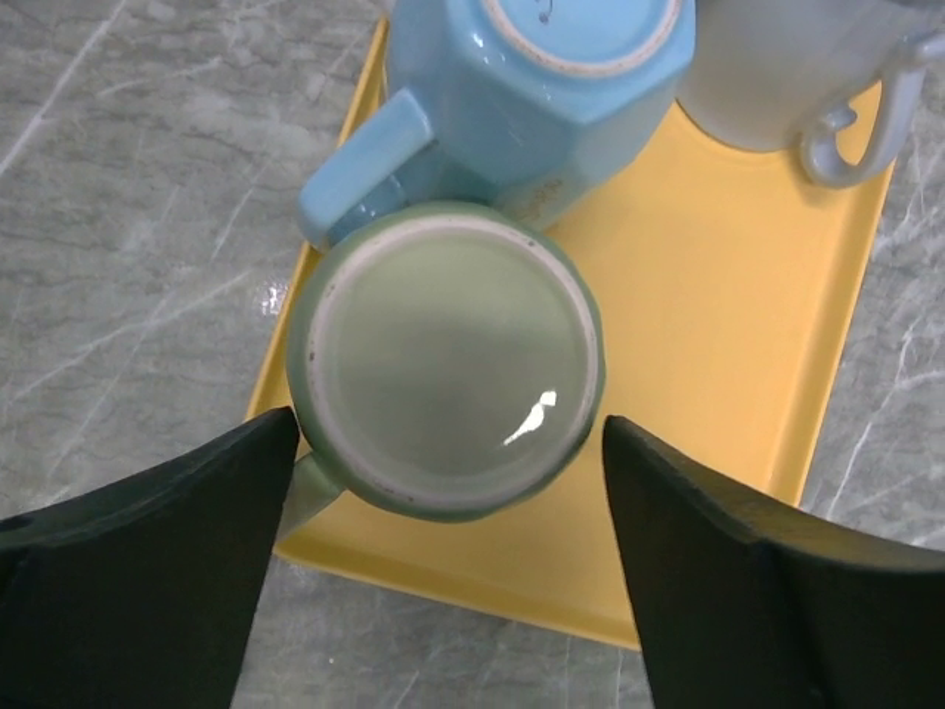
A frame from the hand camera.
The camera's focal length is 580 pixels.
For someone standing across from the camera and looking straight back at it, is the pale green mug at (443, 364) to the left or right of the white mug at (798, 76)?
A) left
B) right
Answer:
B
If the gripper visits the white mug at (798, 76) and then comes home, is the homeward part of the trip rightward as seen from the wrist camera?
A) no
B) yes
Answer:
A
Of the white mug at (798, 76) and the light blue mug at (547, 89), is the light blue mug at (547, 89) the one that isn't nearer the camera?
A) no
B) yes
Answer:
A
Someone says the white mug at (798, 76) is farther from the camera than the light blue mug at (547, 89). Are they right?
A) no
B) yes
Answer:
B
